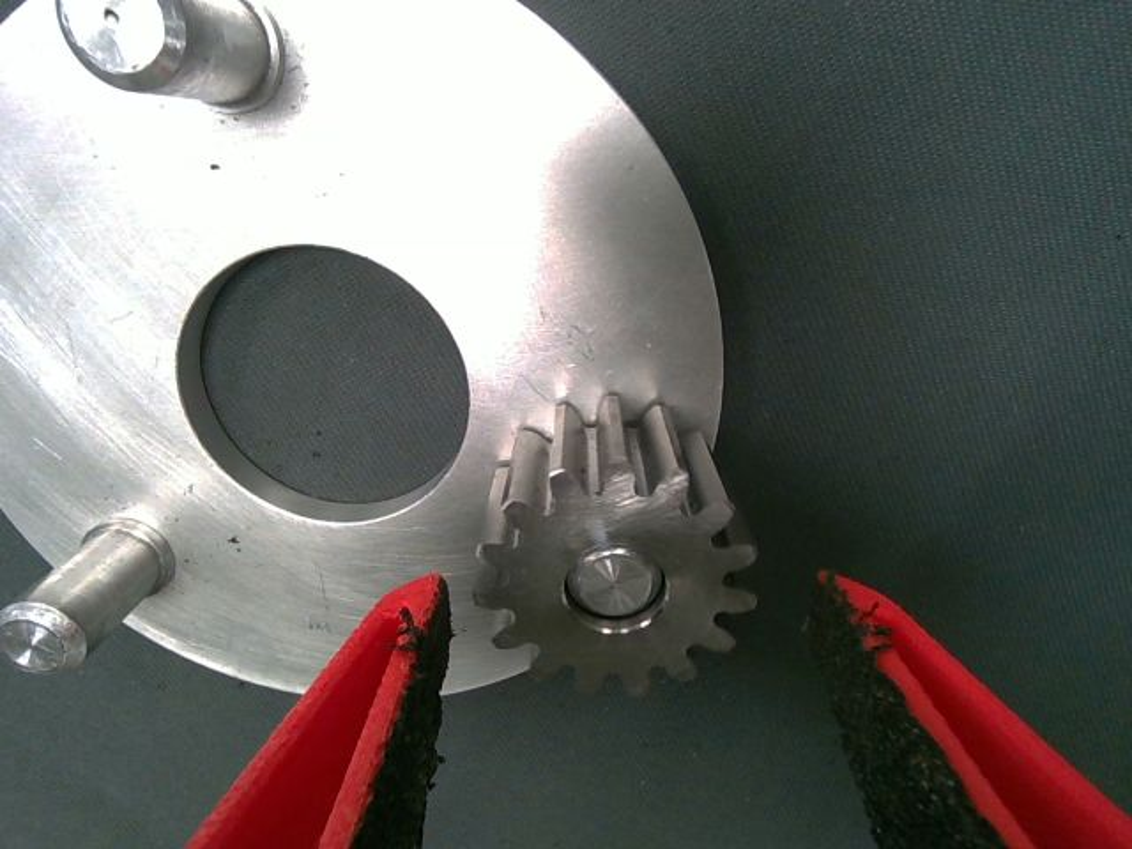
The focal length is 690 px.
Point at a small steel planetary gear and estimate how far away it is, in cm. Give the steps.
Location: (607, 556)
Endpoints: (488, 535), (754, 554)
Size in pixels = sqrt((754 - 488)**2 + (554 - 535)**2) = 267 px
Physical size ~ 3.6 cm
Distance = focal length * physical size / size in pixels = 690 * 3.6 / 267 = 9.3 cm
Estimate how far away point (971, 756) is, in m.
0.067
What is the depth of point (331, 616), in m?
0.134
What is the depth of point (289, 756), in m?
0.062
